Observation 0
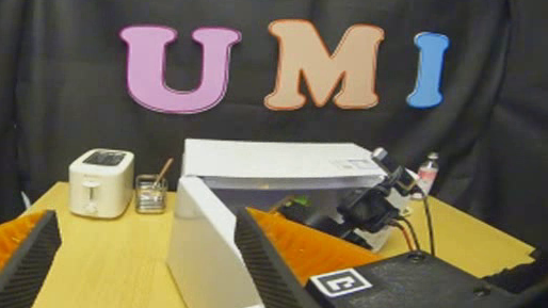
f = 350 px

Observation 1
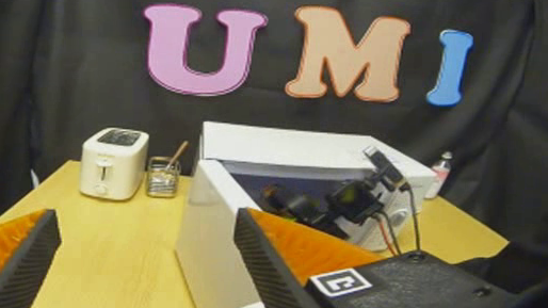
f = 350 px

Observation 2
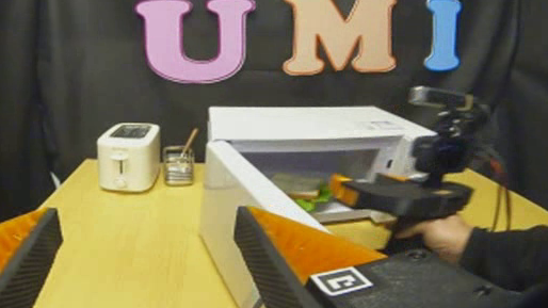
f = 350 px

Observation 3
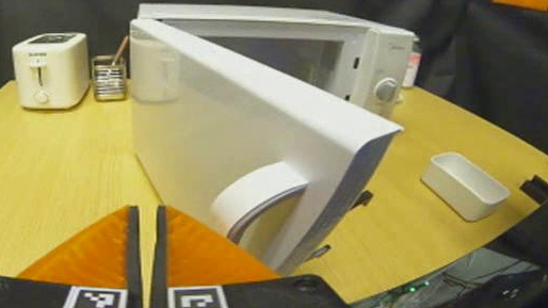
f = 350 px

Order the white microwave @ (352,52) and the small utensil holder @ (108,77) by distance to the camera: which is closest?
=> white microwave
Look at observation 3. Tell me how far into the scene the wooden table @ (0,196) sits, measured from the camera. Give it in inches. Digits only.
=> 12.2
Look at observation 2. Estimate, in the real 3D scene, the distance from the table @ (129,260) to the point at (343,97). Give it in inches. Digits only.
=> 29.8
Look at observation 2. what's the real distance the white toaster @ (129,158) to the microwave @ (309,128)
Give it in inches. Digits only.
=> 15.4
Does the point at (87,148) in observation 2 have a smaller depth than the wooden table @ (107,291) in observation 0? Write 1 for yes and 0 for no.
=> 0
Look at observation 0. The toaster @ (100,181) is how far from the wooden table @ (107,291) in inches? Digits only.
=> 11.6
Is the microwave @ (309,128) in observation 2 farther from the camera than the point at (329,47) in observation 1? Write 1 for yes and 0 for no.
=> 0
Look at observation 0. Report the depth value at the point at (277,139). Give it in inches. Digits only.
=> 38.2
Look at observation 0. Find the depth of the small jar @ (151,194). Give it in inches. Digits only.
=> 32.6
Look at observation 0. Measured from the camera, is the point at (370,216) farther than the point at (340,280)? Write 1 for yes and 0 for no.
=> 1
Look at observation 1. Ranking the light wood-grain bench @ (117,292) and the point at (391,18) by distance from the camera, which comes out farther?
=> point at (391,18)
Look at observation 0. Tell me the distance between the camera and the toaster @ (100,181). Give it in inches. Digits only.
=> 25.7
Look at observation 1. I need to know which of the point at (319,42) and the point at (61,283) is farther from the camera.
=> point at (319,42)
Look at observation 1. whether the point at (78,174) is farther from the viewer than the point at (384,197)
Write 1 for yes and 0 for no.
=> 1
